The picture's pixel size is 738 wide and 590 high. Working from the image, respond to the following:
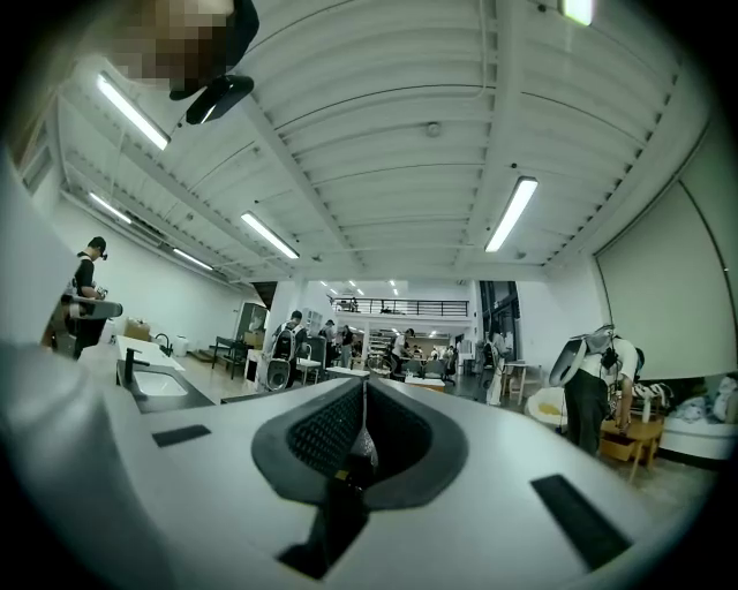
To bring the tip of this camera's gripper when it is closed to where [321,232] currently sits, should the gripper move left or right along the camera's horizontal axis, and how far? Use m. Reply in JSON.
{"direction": "left", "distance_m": 0.751}

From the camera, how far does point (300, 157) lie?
1.412m

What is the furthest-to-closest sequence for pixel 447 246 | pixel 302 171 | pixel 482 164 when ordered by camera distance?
pixel 447 246 > pixel 302 171 > pixel 482 164

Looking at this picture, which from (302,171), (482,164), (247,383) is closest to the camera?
(482,164)

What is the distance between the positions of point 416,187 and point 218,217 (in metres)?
3.042

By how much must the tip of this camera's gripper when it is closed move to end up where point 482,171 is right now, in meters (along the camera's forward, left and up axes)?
(1.223, -1.119, 1.249)

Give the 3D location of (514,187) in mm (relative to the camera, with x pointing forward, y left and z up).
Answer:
(1127, -1279, 929)

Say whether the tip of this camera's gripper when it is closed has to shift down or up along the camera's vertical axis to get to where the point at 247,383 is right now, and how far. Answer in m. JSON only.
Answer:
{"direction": "down", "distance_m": 1.772}

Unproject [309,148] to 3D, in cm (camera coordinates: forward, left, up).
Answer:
(132.0, 56.3, 136.7)

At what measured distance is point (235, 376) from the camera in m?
3.234

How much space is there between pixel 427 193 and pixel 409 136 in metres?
0.675

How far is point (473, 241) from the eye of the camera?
7.587 ft

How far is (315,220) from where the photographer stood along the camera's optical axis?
235.4cm

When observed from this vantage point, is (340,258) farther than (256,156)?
Yes

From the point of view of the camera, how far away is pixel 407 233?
245.6 centimetres

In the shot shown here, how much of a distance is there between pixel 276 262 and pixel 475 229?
3826mm

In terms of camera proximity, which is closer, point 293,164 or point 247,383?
point 293,164

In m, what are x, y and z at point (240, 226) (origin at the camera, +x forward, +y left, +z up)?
(2.519, 2.237, 1.152)

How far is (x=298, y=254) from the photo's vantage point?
2.735 m

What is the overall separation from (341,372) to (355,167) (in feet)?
9.488

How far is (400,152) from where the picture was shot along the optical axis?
4.353ft

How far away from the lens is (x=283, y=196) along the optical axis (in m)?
1.913

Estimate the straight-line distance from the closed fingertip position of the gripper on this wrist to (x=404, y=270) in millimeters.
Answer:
3404

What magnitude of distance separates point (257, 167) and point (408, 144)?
159.4 cm

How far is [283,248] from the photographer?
8.313ft

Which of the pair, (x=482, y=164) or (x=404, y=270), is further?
(x=404, y=270)

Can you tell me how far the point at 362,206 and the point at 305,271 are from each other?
7.821ft
